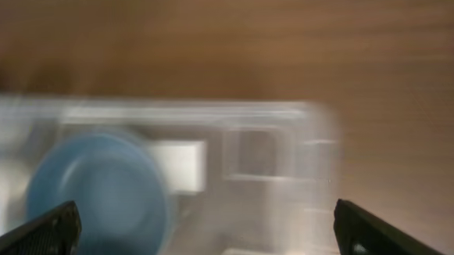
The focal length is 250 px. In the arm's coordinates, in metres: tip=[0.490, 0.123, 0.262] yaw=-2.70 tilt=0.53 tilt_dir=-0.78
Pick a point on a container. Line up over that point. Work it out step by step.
Container: pixel (244, 153)
Spot straight below the gripper: (239, 158)
Error right in the picture ≈ 0.008 m
Error up in the picture ≈ 0.007 m
Picture right, in the arm's axes = (cos(yaw), sin(yaw)) = (cos(-2.70), sin(-2.70)) = (-0.904, -0.427)
Picture up, in the arm's axes = (-sin(yaw), cos(yaw)) = (0.427, -0.904)
Move = error right × picture right + error up × picture up = 0.008 × (-0.904, -0.427) + 0.007 × (0.427, -0.904) = (-0.004, -0.010) m
Target = tip + move = (0.490, 0.123) + (-0.004, -0.010) = (0.486, 0.113) m
Distance to move = √((-0.004)² + (-0.010)²) = 0.011 m
Already lined up (within 0.02 m)? 0.011 < 0.02, so yes
